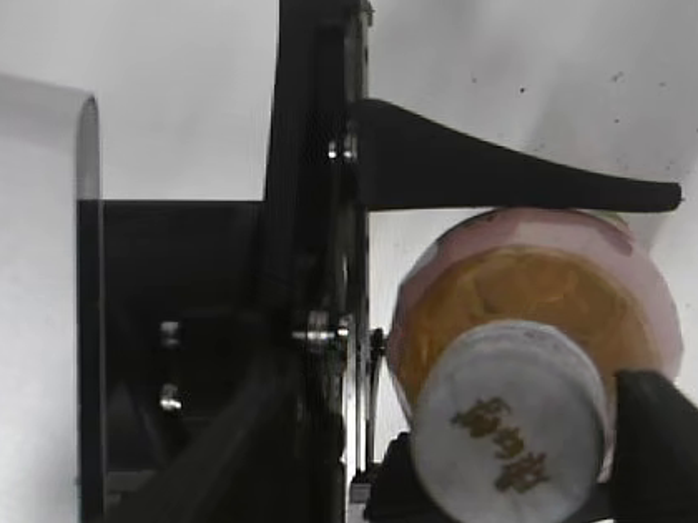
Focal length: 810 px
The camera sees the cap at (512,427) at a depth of 12 cm.
